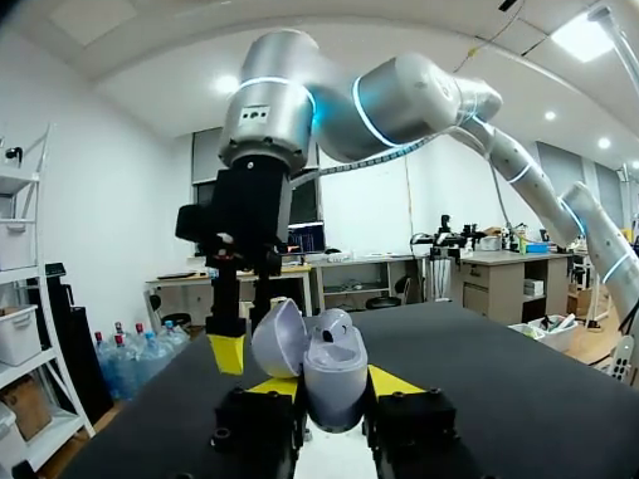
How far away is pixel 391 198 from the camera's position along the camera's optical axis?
2.789 metres

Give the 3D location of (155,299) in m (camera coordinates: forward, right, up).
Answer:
(2.061, -1.523, -0.510)

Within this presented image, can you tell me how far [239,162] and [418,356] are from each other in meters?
0.376

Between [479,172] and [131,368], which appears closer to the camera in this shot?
[131,368]

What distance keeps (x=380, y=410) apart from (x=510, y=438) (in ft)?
0.725

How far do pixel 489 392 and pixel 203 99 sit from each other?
287.7 centimetres

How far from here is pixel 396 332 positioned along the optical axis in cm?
49.5

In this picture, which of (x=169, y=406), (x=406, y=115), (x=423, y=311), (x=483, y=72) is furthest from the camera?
(x=483, y=72)

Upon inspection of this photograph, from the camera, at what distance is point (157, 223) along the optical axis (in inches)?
99.30

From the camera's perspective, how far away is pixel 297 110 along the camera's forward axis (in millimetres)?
246

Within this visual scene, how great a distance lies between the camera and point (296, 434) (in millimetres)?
75

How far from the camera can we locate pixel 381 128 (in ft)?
0.851

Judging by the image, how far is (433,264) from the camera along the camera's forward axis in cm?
232.4

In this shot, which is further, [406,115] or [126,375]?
[126,375]

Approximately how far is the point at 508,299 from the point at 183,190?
346.7cm

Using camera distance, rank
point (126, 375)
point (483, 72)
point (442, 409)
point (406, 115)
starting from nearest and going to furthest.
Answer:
point (442, 409) → point (406, 115) → point (126, 375) → point (483, 72)

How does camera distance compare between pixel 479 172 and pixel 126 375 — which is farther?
pixel 479 172

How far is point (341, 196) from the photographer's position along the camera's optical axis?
9.251 feet

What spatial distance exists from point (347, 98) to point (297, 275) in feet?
6.481

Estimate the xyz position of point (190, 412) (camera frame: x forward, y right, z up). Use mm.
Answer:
(255, -170, -214)

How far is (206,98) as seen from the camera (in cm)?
218.9

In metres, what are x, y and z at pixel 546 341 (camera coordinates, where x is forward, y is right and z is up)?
(1.111, 1.425, -0.597)

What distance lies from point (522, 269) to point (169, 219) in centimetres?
351.4
